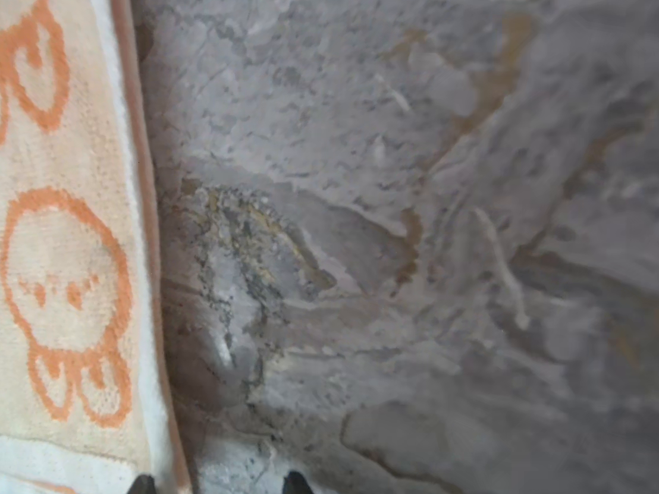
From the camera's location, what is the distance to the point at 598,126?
78 millimetres

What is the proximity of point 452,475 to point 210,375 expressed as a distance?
58 mm

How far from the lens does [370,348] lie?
0.09 metres

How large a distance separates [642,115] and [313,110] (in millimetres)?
50

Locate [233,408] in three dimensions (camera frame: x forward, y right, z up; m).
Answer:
(0.101, -0.026, -0.040)

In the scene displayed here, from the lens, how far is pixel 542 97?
0.256 ft

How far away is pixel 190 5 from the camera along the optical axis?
0.268 ft

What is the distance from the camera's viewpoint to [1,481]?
0.382ft

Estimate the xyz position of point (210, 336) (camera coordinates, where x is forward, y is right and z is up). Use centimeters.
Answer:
(9.7, -3.1, -2.1)

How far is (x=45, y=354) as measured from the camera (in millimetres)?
98

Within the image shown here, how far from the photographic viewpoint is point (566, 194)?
81 millimetres

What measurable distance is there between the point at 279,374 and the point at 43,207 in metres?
0.07

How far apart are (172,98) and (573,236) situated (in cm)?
8.1

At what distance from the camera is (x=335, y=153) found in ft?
0.28

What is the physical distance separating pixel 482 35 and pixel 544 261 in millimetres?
38

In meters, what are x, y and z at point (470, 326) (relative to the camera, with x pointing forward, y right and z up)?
(0.087, 0.025, -0.015)

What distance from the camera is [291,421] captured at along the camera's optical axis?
0.10 meters

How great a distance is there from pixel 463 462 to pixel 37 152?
0.389ft
